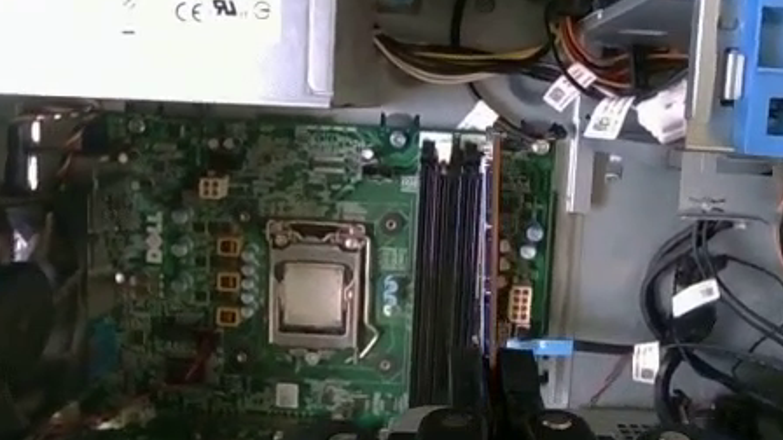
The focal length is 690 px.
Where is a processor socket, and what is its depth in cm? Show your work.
Location: (318, 257)
Opposite edges: (318, 222), (318, 348)
Size in the image = 348 − 222 = 126 px
Actual size ≈ 6.5 cm
Depth = focal length × actual size ÷ size in the image = 690 × 6.5 ÷ 126 = 35.6 cm
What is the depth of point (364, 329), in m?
0.358
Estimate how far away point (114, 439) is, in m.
0.339
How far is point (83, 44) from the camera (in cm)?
20.3
